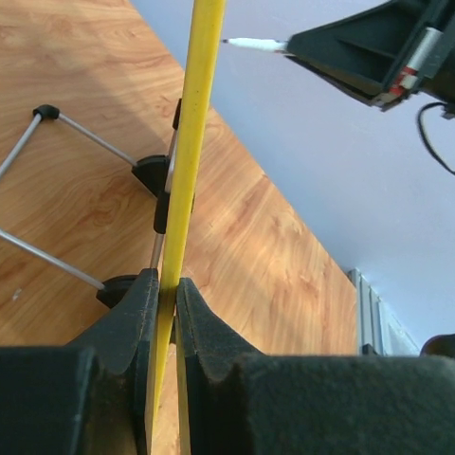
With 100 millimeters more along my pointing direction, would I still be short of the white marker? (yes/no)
Yes.
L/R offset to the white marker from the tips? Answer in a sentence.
Laterally, the white marker lies away from the gripper tips by 81 millimeters right.
